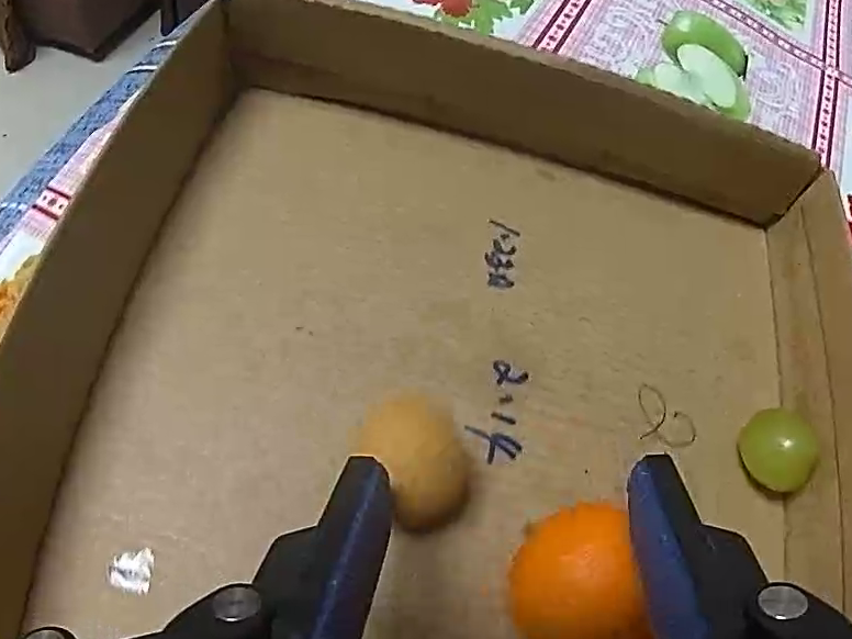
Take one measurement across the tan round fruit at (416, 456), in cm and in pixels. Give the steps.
Physical size ≈ 3.1 cm
Edge pixels: (381, 404), (456, 517)
Size in pixels = √((456 − 381)² + (517 − 404)²) = 136 px
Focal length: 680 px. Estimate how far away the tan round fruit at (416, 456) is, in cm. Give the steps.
Depth = focal length × physical size / size in pixels = 680 × 3.1 / 136 = 15.5 cm
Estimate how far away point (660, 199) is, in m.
0.223
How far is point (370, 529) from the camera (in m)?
0.102
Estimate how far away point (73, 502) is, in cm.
13.2
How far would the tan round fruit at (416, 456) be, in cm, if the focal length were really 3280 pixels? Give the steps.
Depth = focal length × physical size / size in pixels = 3280 × 3.1 / 136 = 74.8 cm
